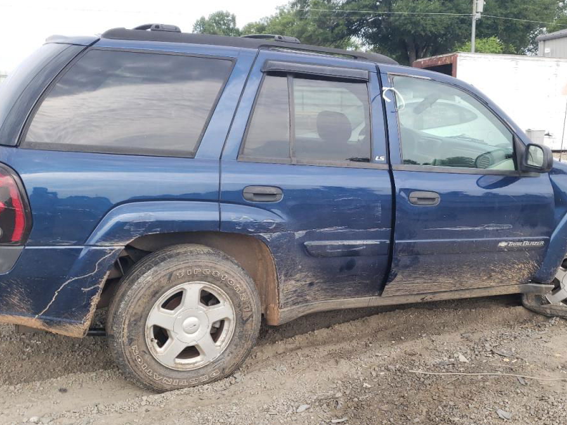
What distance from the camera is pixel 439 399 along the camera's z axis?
3.19m

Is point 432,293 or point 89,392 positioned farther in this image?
point 432,293

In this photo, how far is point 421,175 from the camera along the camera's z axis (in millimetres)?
3640

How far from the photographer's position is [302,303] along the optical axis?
3533mm

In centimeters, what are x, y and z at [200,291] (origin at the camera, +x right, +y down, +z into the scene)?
(-43, 41, 318)

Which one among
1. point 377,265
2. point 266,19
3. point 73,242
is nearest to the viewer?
point 73,242

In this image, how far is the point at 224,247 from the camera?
3.42m

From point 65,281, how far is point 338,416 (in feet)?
4.94

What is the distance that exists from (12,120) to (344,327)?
7.95ft

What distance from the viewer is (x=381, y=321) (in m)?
4.26

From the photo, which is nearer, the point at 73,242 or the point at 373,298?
the point at 73,242

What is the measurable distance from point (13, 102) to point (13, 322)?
1.09 metres

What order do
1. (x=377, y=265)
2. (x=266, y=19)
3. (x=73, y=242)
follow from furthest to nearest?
1. (x=266, y=19)
2. (x=377, y=265)
3. (x=73, y=242)

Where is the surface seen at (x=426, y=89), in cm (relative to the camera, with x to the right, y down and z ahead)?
(92, -79, 387)

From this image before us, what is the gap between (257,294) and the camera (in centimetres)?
335

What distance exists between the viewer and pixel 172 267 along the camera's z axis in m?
3.10

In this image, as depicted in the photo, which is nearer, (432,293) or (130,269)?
(130,269)

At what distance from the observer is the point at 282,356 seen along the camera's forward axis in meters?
3.73

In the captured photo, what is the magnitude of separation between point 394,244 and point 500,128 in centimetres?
116

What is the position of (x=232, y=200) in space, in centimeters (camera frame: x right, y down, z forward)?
(-27, -6, 318)

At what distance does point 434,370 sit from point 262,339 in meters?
1.12

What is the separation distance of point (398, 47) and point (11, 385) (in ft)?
149

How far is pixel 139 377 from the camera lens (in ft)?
10.3
